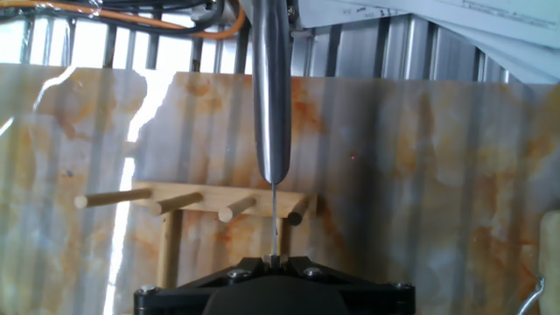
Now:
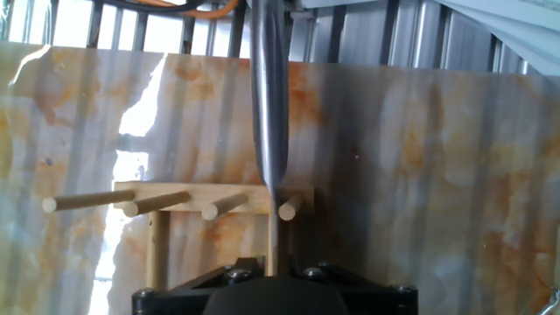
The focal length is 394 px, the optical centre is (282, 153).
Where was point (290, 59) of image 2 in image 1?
[292, 74]
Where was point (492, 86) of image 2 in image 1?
[477, 94]
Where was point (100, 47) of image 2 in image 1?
[115, 67]
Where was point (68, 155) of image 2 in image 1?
[88, 167]
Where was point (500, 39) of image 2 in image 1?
[483, 52]
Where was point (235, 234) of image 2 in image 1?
[245, 236]
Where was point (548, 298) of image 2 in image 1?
[533, 286]
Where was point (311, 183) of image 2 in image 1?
[314, 187]
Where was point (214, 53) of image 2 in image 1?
[222, 71]
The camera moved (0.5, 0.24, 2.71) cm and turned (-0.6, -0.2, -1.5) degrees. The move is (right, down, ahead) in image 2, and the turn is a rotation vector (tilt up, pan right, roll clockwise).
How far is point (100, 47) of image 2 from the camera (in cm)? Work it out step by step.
In image 1: (115, 67)
Lens distortion: small
With the camera's turn undone = (115, 67) rotated by (0.6, 0.2, 1.5) degrees = (119, 58)
Disparity in x = 119 − 100 = 19 px
Pixels from centre = 119 − 282 = -163 px
Depth = (focal length × move right − pixels from centre × move ahead) / disparity = (394 × 0.5 − (-163) × 2.71) / 19 = (197 − (-441.73)) / 19 = 638.73 / 19 = 33.6 cm
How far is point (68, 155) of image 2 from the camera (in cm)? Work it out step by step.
In image 1: (88, 167)
Lens distortion: small
With the camera's turn undone = (88, 167) rotated by (0.6, 0.2, 1.5) degrees = (90, 158)
Disparity in x = 90 − 68 = 22 px
Pixels from centre = 90 − 282 = -192 px
Depth = (focal length × move right − pixels from centre × move ahead) / disparity = (394 × 0.5 − (-192) × 2.71) / 22 = (197 − (-520.32)) / 22 = 717.32 / 22 = 32.6 cm
